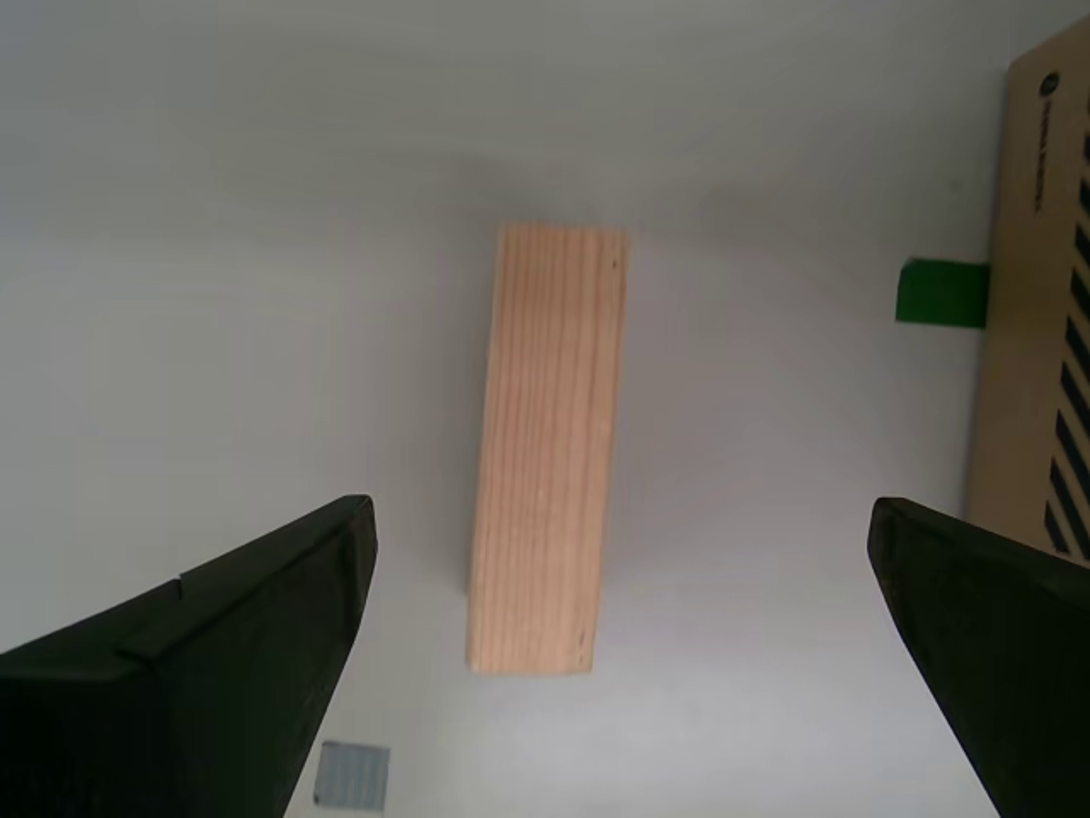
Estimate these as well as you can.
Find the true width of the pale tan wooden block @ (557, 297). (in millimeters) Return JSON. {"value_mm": 35}
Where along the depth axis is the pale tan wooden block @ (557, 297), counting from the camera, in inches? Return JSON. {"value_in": 7.1}
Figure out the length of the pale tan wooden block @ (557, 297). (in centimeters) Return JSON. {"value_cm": 12.2}
